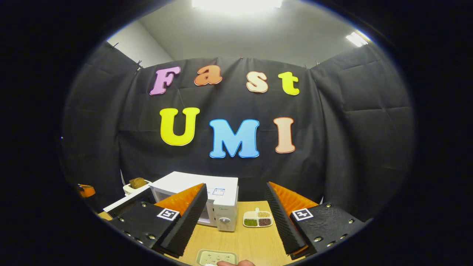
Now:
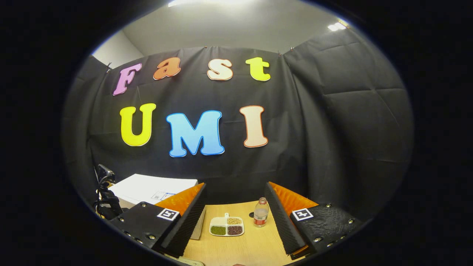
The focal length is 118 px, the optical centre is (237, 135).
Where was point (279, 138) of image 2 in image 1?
[304, 146]
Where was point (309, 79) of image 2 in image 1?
[332, 95]
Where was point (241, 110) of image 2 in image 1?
[275, 120]
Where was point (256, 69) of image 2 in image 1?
[287, 83]
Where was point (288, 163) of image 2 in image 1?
[309, 168]
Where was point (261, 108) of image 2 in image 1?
[291, 120]
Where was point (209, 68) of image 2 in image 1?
[247, 80]
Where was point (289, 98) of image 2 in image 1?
[314, 111]
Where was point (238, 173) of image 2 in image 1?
[268, 175]
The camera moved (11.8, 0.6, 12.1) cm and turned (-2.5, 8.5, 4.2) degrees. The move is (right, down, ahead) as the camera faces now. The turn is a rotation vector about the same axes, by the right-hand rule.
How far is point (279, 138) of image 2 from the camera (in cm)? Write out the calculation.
In image 1: (304, 146)
Lens distortion: too large to triangulate
Depth: about 76.6 cm
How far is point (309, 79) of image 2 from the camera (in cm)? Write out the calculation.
In image 1: (332, 95)
Lens distortion: too large to triangulate
Depth: about 60.9 cm
